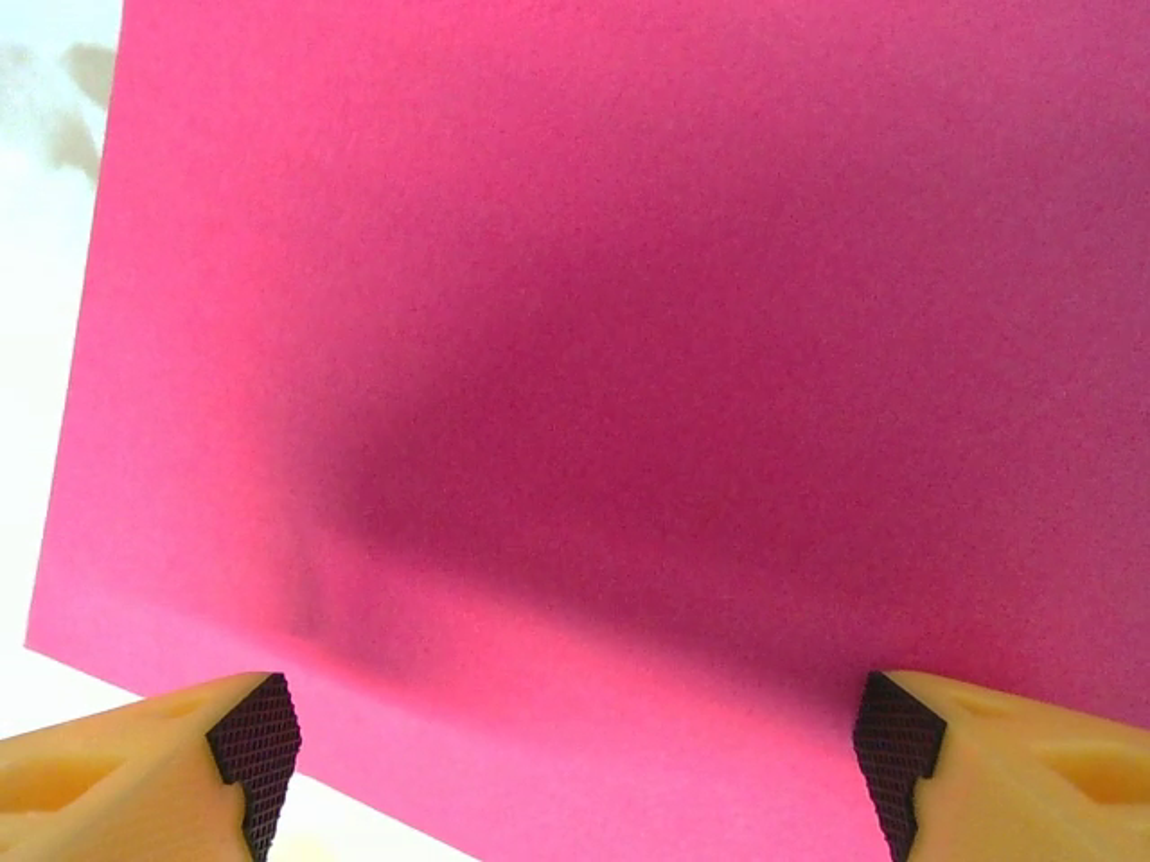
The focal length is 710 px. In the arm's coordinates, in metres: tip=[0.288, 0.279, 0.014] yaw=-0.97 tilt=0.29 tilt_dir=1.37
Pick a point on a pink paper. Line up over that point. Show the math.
Pink paper: pixel (581, 381)
Going straight down, the gripper lands at: (588, 680)
Error right in the image ≈ -0.001 m
Error up in the image ≈ 0.043 m
Image right, in the arm's axes = (cos(yaw), sin(yaw)) = (cos(-0.97), sin(-0.97)) = (0.565, -0.825)
Image up, in the arm's axes = (-sin(yaw), cos(yaw)) = (0.825, 0.565)
Move = error right × image right + error up × image up = -0.001 × (0.565, -0.825) + 0.043 × (0.825, 0.565) = (0.035, 0.025) m
Target = tip + move = (0.288, 0.279) + (0.035, 0.025) = (0.323, 0.304) m
Distance to move = √(0.035² + 0.025²) = 0.043 m
Lined up already (within 0.02 m)? 0.043 ≥ 0.02, so no
